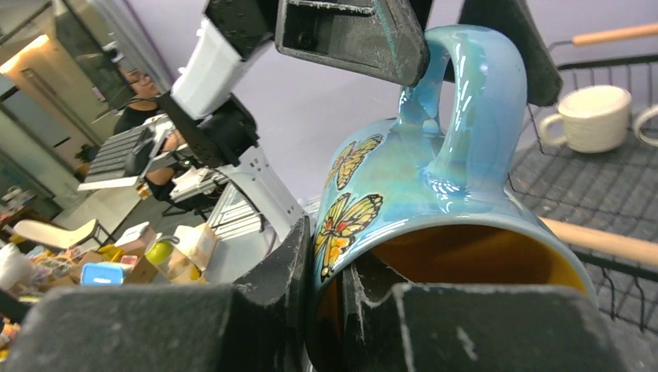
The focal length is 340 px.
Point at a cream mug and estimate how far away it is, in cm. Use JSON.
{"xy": [593, 114], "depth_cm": 56.7}
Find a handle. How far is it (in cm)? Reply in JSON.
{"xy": [632, 32], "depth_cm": 53.9}
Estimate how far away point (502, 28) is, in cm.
18.5
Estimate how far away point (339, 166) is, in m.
0.146
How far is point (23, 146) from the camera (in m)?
4.236
